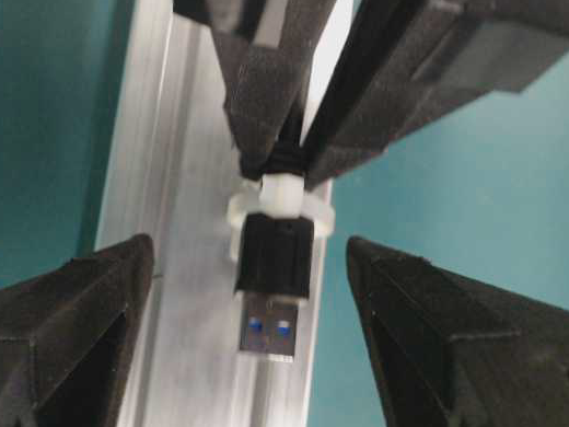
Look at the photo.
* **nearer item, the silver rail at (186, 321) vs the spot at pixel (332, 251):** The silver rail at (186, 321).
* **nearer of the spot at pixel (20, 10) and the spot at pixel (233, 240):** The spot at pixel (233, 240).
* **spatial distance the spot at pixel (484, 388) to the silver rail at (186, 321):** 11 centimeters.
